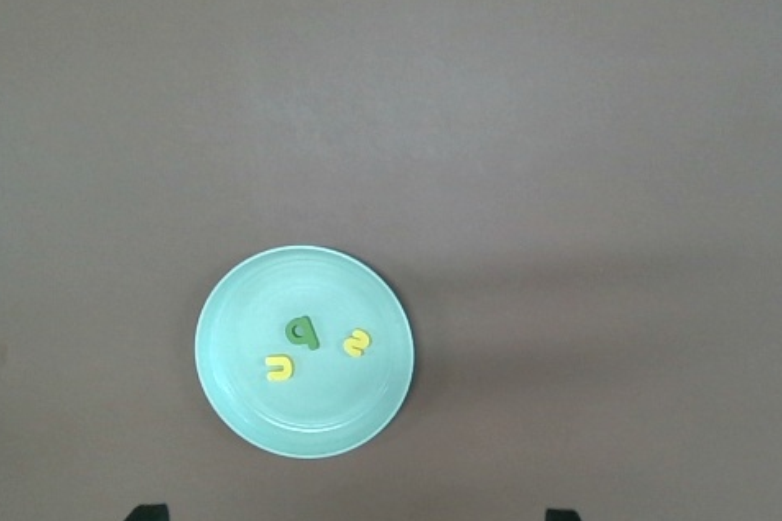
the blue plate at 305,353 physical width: 199 millimetres
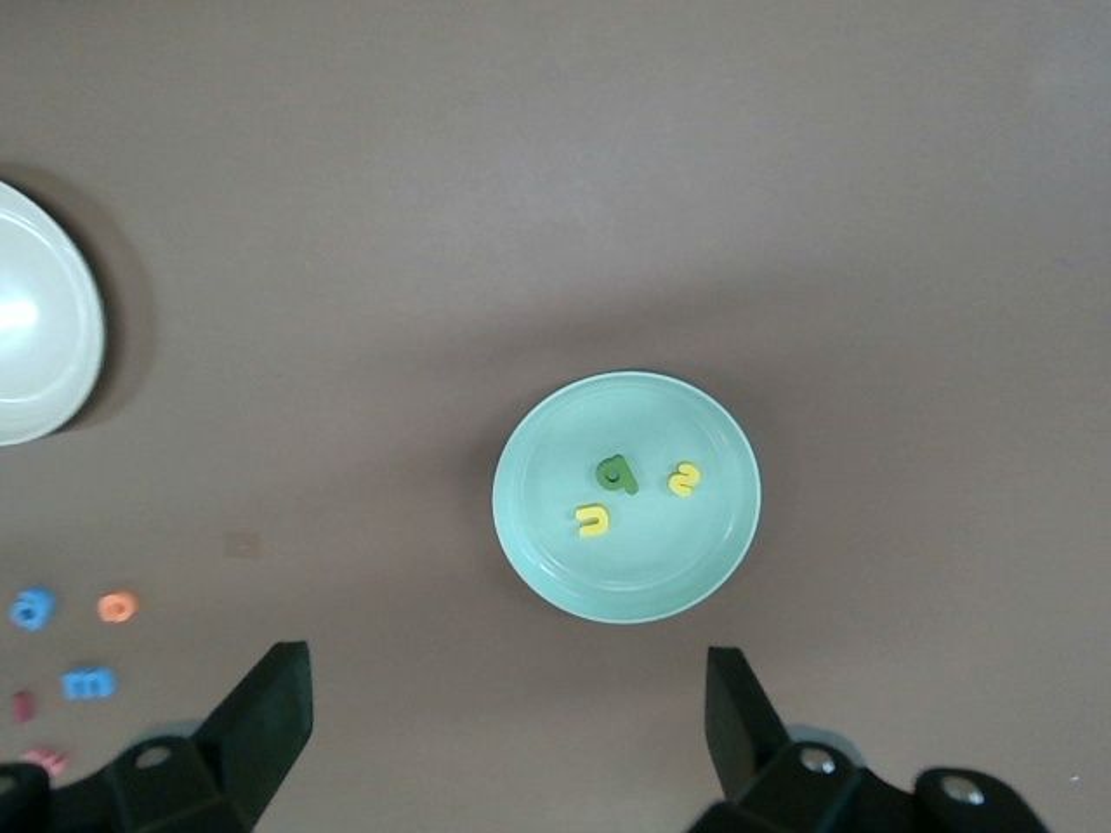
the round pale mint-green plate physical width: 197 millimetres
